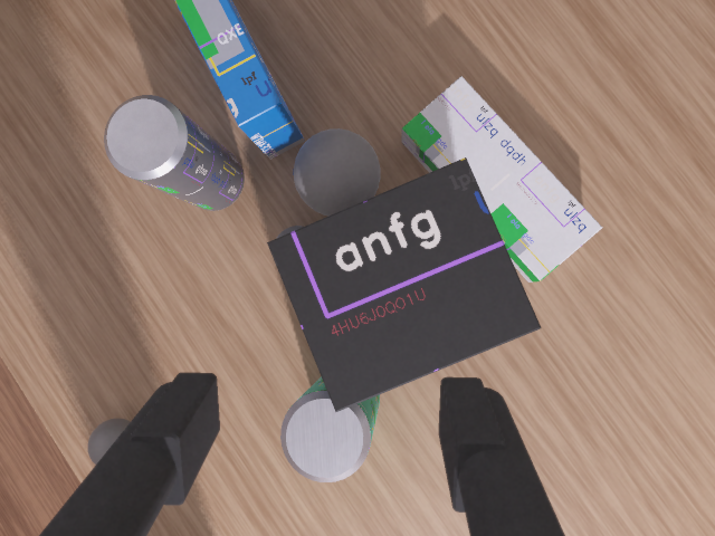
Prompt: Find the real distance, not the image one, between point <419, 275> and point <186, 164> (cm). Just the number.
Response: 19

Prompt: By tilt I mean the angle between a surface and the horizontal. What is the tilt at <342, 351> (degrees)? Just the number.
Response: 0

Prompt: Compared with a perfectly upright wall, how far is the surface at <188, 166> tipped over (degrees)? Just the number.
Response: 0

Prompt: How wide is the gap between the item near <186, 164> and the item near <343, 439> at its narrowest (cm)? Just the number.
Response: 16

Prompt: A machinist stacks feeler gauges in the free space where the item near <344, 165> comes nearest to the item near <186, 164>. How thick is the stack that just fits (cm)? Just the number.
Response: 5

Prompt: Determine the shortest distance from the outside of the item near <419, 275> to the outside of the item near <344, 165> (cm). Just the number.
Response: 3

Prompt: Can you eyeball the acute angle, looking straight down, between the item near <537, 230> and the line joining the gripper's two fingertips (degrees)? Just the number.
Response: 48

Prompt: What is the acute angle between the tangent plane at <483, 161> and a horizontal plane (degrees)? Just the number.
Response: 0

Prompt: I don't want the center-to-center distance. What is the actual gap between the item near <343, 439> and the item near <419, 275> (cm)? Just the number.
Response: 1

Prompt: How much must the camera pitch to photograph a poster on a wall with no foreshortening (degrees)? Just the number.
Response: 85

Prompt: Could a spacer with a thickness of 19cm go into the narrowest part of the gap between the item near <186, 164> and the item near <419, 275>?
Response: no

